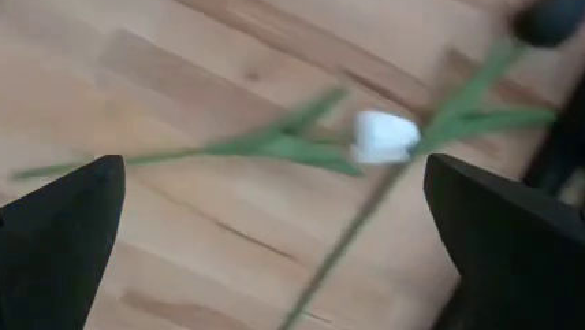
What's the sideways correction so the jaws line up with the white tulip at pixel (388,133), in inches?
3.5 inches right

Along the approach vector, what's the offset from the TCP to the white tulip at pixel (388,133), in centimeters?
18.9 centimeters

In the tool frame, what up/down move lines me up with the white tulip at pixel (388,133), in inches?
3.0 inches down

